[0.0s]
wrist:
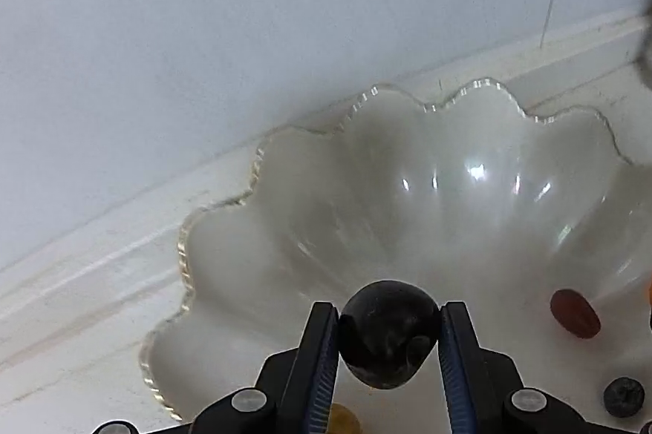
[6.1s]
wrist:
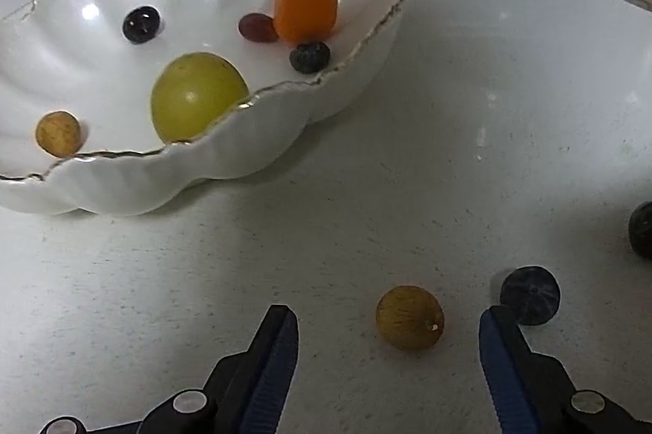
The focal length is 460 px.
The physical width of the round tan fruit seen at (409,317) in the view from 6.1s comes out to 2 centimeters.
